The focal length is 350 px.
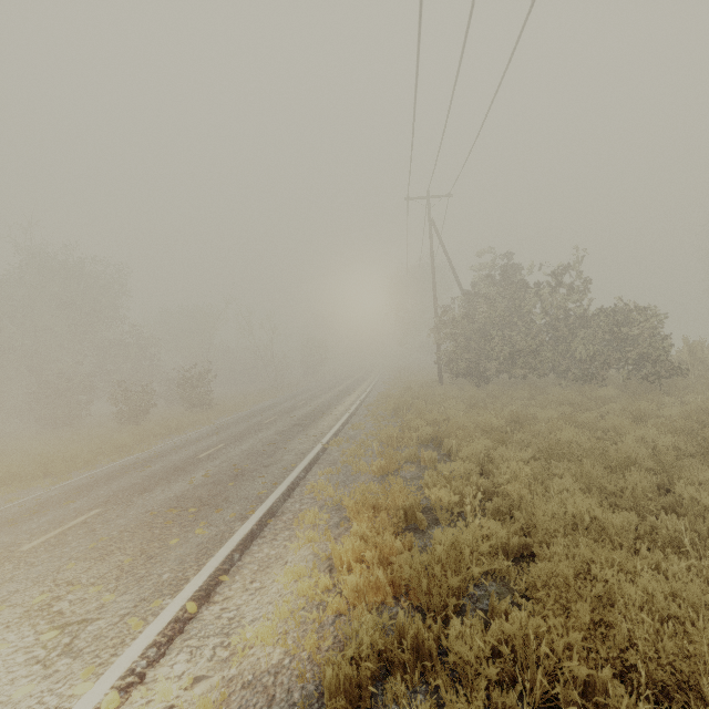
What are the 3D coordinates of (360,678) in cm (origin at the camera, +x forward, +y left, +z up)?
(277, -5, -253)

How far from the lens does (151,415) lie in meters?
26.5

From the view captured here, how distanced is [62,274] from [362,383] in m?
23.6

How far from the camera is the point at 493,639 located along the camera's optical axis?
288 cm

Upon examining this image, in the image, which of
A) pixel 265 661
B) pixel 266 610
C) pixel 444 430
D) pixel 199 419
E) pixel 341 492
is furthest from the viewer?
pixel 199 419

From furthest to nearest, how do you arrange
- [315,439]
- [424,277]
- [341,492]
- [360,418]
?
[424,277], [360,418], [315,439], [341,492]

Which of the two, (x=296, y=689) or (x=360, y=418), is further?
(x=360, y=418)

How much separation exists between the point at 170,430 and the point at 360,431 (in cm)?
1175

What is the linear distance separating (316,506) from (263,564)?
144cm

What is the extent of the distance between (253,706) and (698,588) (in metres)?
3.94

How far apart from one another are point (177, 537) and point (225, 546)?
972 millimetres

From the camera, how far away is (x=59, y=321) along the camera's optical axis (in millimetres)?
26969

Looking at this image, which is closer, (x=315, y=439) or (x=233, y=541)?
(x=233, y=541)

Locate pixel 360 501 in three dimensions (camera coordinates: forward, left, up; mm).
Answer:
(5566, -96, -2305)

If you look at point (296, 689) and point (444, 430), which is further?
point (444, 430)

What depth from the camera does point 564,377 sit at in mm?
16203

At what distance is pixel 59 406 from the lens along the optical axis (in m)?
24.6

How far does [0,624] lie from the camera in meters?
4.00

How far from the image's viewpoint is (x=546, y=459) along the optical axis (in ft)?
23.9

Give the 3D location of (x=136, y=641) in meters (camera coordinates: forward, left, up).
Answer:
(3.58, 2.20, -2.90)

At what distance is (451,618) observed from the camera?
11.1ft
